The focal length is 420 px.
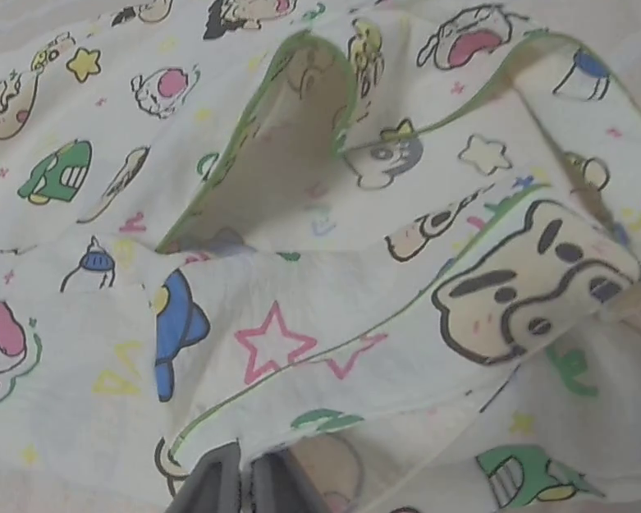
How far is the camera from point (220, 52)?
21.7 centimetres

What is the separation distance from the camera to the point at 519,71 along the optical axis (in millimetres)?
195

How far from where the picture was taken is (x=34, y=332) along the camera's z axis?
5.89 inches

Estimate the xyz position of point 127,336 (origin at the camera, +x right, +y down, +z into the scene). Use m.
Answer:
(-0.071, 0.031, 0.146)

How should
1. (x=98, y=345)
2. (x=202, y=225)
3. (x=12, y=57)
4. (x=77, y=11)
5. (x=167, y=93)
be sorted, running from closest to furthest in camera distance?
(x=98, y=345), (x=202, y=225), (x=167, y=93), (x=12, y=57), (x=77, y=11)

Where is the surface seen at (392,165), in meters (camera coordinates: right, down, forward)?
(0.033, -0.040, 0.191)

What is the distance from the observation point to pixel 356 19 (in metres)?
0.16

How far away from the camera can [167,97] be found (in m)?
0.22

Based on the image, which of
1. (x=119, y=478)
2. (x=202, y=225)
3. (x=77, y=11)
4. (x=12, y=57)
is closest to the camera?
(x=119, y=478)

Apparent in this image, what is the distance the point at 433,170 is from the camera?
186 mm

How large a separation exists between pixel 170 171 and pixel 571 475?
18.6 centimetres

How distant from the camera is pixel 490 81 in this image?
0.633 feet

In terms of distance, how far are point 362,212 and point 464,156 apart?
0.05m

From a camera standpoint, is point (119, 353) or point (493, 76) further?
point (493, 76)

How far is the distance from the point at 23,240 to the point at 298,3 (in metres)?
0.21

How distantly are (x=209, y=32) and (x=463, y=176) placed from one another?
16.9cm

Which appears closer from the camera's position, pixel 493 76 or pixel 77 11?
pixel 493 76

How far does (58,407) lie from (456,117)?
213mm

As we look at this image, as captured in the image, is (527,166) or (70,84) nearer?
(527,166)

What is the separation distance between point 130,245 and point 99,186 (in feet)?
0.21

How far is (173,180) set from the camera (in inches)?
6.86

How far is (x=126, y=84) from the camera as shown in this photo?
0.773ft

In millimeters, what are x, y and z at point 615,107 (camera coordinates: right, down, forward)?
(125, -58, 157)
